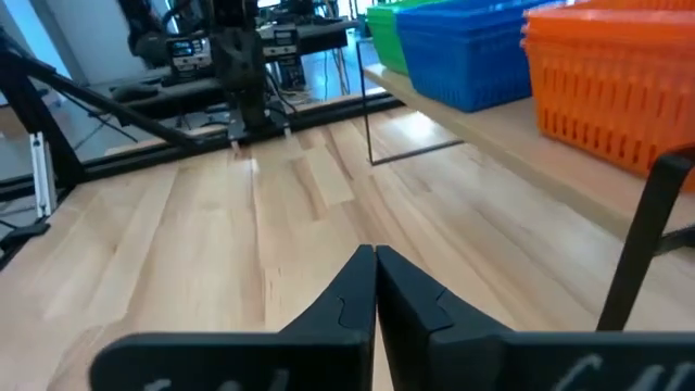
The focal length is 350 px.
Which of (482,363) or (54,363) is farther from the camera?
(54,363)

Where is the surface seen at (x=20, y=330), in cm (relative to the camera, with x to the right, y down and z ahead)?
(-33.0, 13.4, 35.5)

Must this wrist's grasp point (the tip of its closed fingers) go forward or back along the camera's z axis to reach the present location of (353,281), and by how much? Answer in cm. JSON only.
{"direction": "back", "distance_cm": 3.1}

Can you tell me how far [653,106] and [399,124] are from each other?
0.55 meters

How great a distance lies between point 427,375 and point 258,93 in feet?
2.22

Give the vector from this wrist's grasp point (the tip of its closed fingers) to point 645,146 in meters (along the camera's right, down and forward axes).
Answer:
(0.126, -0.042, 0.050)

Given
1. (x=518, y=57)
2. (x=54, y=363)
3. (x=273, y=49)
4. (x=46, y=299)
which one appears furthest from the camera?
(x=273, y=49)

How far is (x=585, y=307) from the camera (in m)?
0.29

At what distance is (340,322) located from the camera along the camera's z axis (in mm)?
61

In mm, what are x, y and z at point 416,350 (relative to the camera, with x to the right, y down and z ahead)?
(13, 29, 67)

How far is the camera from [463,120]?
0.27m

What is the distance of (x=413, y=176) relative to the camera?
508 mm

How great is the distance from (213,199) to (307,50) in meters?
0.67

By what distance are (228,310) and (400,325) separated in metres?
0.30

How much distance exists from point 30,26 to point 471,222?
4.32m

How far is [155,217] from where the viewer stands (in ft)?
1.68

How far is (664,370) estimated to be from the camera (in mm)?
37

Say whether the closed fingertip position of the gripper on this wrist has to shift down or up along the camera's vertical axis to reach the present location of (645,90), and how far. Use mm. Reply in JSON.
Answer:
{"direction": "up", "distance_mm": 64}

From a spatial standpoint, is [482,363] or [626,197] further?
[626,197]

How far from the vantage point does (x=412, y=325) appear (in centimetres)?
6.8

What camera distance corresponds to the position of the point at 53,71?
573 mm

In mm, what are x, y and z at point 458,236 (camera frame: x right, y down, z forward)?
(123, 41, 383)

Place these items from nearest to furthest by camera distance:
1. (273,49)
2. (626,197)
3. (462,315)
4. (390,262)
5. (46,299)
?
(462,315)
(390,262)
(626,197)
(46,299)
(273,49)

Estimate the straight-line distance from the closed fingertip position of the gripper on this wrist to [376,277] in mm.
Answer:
26

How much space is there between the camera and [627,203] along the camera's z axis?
15.7cm

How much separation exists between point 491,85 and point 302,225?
269 mm
